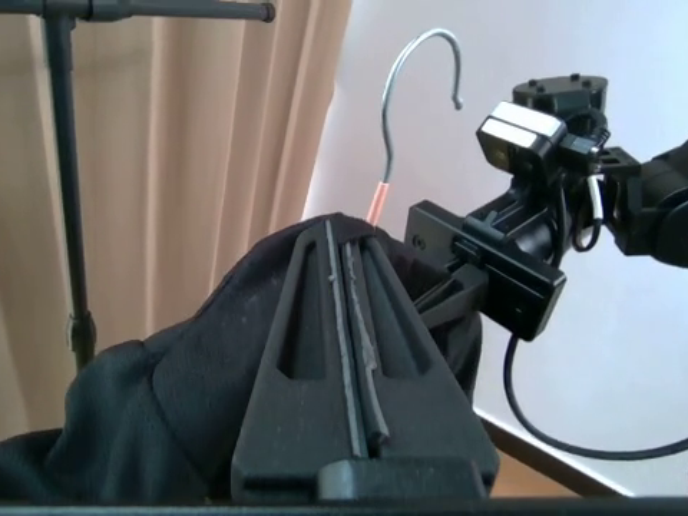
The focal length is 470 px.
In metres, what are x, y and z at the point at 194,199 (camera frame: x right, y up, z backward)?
(-0.313, 0.121, -0.946)

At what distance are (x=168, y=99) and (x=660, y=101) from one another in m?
1.04

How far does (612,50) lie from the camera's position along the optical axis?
1080mm

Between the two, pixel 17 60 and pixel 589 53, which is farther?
pixel 589 53

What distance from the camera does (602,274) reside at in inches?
49.27

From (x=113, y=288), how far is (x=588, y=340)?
1.22m

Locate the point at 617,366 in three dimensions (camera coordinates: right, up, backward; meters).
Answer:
(0.732, -0.293, -1.318)

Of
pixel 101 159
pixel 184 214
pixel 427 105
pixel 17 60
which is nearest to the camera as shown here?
pixel 17 60

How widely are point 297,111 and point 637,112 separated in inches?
30.86

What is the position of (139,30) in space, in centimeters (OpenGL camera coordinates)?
(-29.8, 33.2, -65.0)

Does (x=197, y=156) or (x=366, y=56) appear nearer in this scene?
(x=197, y=156)

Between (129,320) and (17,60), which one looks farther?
(129,320)

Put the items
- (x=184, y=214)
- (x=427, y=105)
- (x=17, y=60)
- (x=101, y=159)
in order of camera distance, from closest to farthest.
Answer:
(x=17, y=60) < (x=101, y=159) < (x=184, y=214) < (x=427, y=105)

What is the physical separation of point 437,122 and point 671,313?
0.75 metres

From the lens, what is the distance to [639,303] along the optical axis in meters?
1.24

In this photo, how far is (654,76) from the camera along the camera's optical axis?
3.495ft

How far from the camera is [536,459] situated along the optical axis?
1511mm

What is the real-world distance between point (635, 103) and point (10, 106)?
1217mm

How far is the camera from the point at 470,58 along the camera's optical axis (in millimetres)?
1205

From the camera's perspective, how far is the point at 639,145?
1121 millimetres

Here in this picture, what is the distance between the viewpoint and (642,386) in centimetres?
130.5

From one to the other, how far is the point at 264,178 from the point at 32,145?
61.6cm

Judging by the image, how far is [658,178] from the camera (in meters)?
0.37
